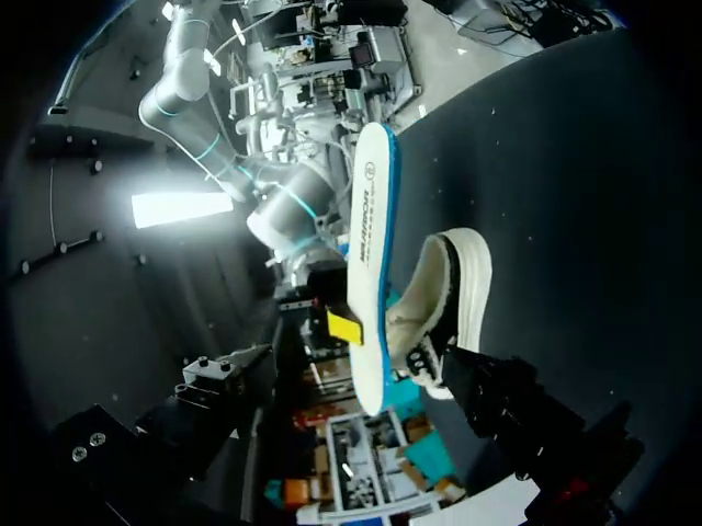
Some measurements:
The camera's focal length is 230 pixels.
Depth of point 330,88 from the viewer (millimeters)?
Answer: Point 330,88 appears at a camera distance of 2859 mm.
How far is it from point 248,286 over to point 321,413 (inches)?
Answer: Point 248,286 and point 321,413 are 122.0 in apart.
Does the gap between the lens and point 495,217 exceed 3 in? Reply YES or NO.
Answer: YES.
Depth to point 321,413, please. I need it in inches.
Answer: The z-distance from the camera to point 321,413 is 96.5 in.
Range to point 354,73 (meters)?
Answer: Point 354,73 lies at roughly 1.677 m from the camera.
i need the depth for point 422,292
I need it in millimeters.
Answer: In camera coordinates, point 422,292 has a depth of 277 mm.
